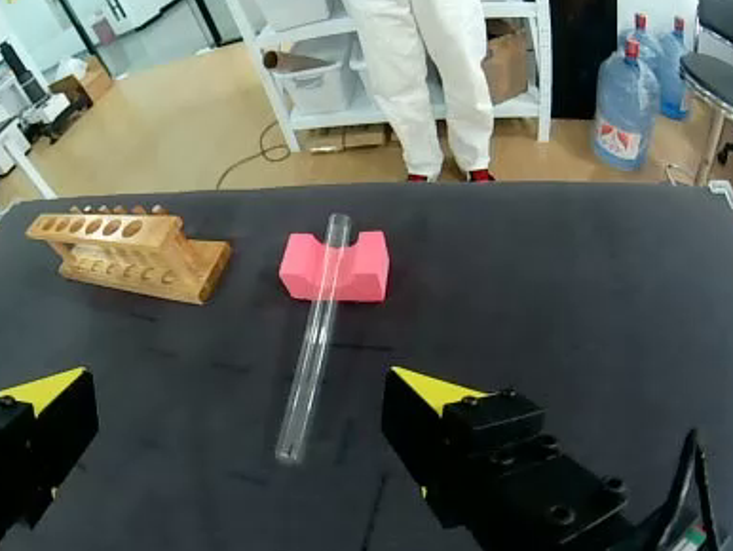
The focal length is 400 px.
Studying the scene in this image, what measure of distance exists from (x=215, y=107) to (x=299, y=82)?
108.1 centimetres

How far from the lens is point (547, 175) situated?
140.6cm

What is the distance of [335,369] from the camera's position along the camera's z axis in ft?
0.971

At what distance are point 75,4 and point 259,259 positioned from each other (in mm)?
4728

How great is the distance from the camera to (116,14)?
2.960 meters

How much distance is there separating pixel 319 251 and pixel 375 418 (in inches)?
5.60

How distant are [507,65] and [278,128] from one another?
1210mm

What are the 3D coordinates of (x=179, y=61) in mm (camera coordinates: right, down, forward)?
(-1656, -2014, 3069)

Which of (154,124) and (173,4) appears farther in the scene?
(173,4)

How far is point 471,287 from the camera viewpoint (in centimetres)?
32.1

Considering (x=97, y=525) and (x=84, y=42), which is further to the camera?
(x=84, y=42)

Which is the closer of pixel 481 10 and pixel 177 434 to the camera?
pixel 177 434

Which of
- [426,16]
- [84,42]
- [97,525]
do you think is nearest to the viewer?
[97,525]

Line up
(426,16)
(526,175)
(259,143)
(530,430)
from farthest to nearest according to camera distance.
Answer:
(259,143) → (526,175) → (426,16) → (530,430)

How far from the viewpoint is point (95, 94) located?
3.032 meters

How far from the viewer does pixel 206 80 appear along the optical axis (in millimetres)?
2601

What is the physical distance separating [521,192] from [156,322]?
376 mm

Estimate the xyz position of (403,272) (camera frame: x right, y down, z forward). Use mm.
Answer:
(32, -2, 340)

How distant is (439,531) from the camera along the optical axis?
21.4cm

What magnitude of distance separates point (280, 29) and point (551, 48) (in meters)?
1.099

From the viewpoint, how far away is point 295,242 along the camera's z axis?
328 millimetres

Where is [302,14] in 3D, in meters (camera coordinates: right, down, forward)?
(-0.178, -0.949, 1.236)

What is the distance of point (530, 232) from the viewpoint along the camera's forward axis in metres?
0.342
